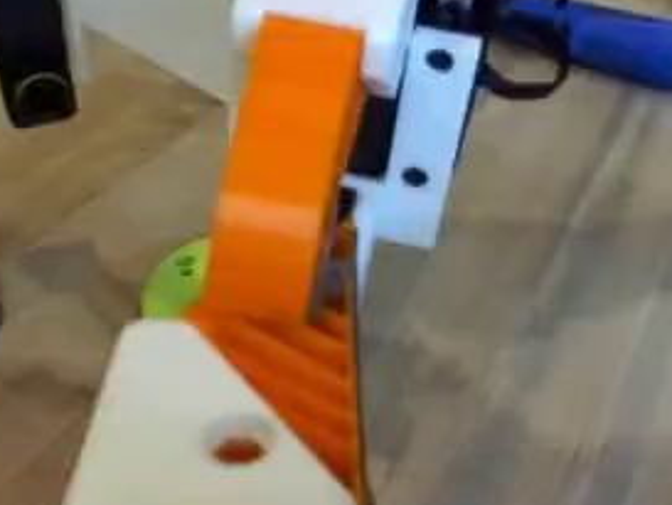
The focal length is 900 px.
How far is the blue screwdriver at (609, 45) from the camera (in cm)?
64.9
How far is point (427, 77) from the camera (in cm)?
23.5
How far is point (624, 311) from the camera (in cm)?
44.5
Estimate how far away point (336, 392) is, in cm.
11.8
